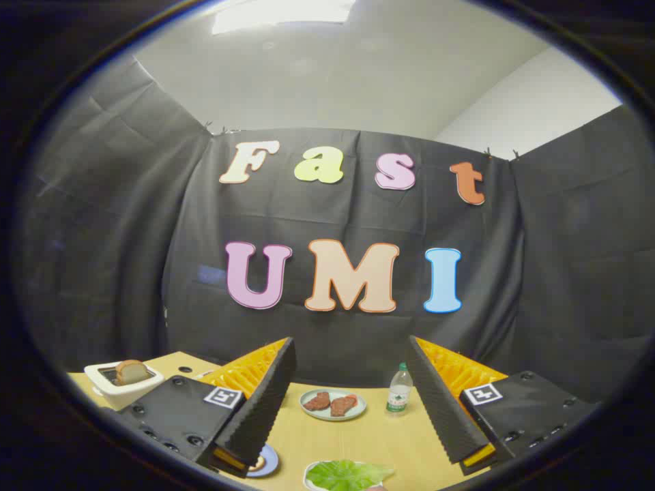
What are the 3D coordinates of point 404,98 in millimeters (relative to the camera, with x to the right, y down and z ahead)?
(796, -1960, 1917)

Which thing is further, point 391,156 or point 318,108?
point 318,108

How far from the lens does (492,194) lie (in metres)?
0.894

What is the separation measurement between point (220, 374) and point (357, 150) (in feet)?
3.772

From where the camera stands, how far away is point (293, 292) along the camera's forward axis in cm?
87.1

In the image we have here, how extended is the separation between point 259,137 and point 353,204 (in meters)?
0.764

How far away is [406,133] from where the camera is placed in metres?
2.457

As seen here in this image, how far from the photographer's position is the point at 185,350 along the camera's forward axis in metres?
0.797

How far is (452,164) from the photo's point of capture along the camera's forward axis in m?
0.978

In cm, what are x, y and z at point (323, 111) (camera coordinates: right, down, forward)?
(-11.4, -184.7, 223.7)

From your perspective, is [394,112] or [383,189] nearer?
[383,189]

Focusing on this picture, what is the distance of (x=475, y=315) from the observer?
2.359ft

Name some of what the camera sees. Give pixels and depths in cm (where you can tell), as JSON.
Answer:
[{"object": "white tray", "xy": [309, 477]}, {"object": "white toaster", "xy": [118, 383]}, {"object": "pale green plate", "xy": [332, 404], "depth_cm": 51.6}, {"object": "small clear water bottle", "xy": [399, 390]}, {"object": "small blue-rimmed plate", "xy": [269, 464]}, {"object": "wooden bench", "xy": [384, 436]}]

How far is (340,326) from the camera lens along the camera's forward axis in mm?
814

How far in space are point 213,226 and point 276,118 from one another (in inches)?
86.17

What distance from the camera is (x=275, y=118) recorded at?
2345mm

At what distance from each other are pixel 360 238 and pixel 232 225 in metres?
0.589

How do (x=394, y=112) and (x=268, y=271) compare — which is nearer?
(x=268, y=271)
